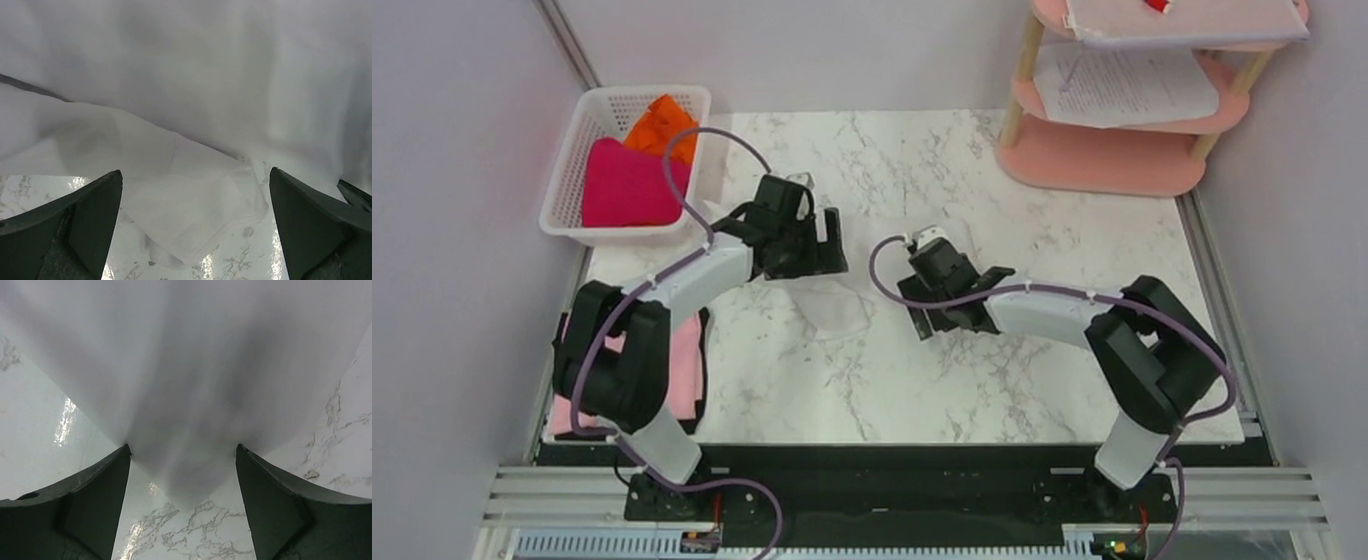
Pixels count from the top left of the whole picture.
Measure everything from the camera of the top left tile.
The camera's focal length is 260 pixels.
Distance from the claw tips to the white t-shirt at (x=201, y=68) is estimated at 3.4 in.
